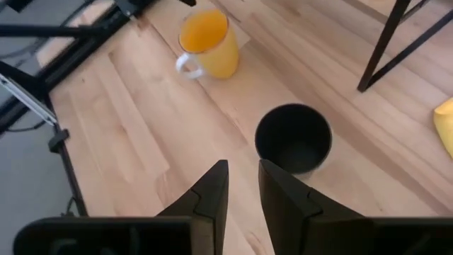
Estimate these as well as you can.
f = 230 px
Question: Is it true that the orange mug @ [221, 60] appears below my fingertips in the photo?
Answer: no

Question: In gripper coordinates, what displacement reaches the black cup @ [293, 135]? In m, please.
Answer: right 0.088 metres; down 0.066 metres; forward 0.205 metres

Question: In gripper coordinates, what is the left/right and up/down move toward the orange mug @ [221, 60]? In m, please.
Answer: left 0.015 metres; up 0.030 metres

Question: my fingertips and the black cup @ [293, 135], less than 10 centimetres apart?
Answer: no

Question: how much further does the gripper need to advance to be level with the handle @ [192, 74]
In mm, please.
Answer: approximately 371 millimetres

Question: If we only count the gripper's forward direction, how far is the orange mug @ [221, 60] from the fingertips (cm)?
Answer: approximately 30.6 centimetres

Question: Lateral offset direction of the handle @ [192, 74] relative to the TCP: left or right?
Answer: left

